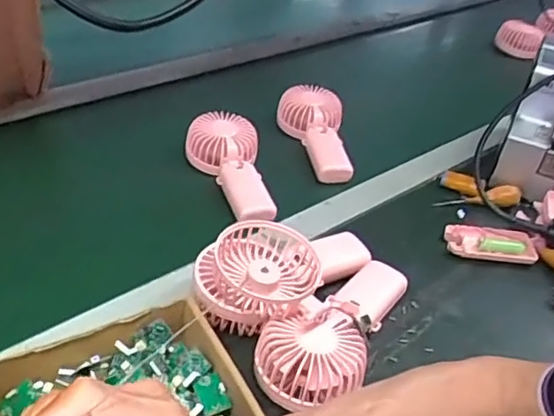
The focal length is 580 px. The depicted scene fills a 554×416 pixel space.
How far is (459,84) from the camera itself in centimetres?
126.8

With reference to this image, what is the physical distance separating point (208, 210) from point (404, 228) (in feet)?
0.725

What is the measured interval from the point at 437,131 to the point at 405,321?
922 millimetres

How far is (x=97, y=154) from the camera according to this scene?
2.173ft

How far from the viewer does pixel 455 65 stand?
120.4 centimetres

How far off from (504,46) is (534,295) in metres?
0.613

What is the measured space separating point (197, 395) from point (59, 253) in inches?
12.69

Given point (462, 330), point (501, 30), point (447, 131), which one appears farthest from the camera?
point (447, 131)

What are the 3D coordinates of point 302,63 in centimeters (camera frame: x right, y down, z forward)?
(4.6, -25.9, 104.8)

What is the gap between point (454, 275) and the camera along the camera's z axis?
0.602 metres

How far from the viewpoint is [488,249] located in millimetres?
630

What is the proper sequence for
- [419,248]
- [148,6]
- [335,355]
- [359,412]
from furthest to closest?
[148,6], [419,248], [335,355], [359,412]

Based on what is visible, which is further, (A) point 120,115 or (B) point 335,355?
(A) point 120,115

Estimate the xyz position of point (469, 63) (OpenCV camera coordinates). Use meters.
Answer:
(0.395, -0.298, 1.215)

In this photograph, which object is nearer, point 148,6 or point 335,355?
point 335,355

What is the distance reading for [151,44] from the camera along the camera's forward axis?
1187mm

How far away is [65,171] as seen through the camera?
2.114 ft

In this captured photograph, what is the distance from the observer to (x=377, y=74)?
119.7cm

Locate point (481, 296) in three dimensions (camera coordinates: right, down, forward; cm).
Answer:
(20.2, 8.7, 58.3)

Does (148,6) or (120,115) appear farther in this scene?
(148,6)

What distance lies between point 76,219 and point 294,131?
0.299 metres

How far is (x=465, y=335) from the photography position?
0.542 meters

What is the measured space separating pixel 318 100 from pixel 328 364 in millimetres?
420
